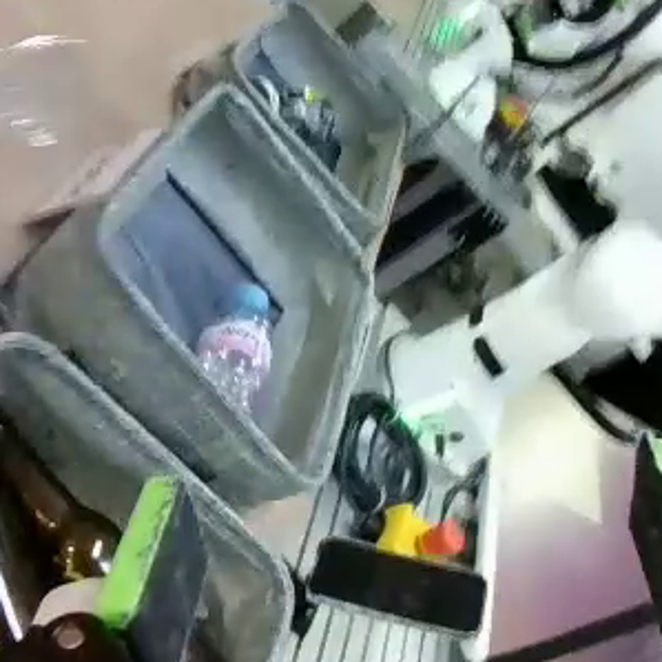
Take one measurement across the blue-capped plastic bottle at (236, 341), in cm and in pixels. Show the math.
True span ≈ 5.1 cm
Opposite edges: (206, 328), (271, 358)
Span in pixels = √((271 − 206)² + (358 − 328)²) = 72 px
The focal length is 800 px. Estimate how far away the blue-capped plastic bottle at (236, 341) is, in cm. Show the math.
Depth = focal length × true span ÷ span in pixels = 800 × 5.1 ÷ 72 = 56.7 cm
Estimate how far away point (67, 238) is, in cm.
45.5
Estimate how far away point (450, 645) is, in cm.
86.5
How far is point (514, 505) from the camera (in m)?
1.01
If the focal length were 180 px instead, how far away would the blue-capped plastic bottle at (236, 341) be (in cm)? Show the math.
Depth = focal length × true span ÷ span in pixels = 180 × 5.1 ÷ 72 = 12.7 cm
